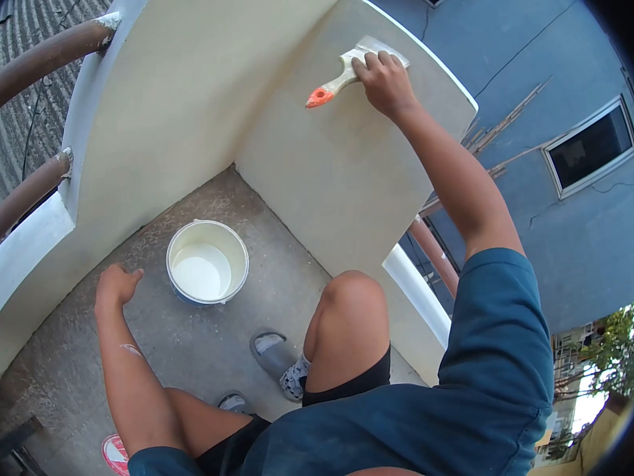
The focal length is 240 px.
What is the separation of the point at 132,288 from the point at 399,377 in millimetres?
1030

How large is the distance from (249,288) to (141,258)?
1.097 ft

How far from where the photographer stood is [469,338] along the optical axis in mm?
178

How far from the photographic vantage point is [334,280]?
17.70 inches

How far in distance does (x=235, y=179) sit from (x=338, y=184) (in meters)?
0.394

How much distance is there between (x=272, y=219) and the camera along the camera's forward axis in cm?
83.1

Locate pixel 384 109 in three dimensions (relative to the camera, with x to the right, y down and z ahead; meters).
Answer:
(0.108, -0.199, 0.331)

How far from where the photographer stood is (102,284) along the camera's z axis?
0.878 feet

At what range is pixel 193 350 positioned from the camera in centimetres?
54.9

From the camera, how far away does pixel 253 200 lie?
80.8 centimetres

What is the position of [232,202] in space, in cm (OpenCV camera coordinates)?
(-27.6, -11.9, 76.3)

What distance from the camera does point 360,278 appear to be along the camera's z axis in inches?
16.62

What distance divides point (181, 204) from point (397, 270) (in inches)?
27.19

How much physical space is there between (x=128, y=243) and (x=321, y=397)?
627 mm

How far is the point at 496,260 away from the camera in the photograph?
0.200 m

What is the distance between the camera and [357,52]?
0.344 m

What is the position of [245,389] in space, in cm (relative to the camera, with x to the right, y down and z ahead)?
(-19.5, 43.3, 57.6)

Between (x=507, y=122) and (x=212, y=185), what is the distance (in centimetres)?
247.8
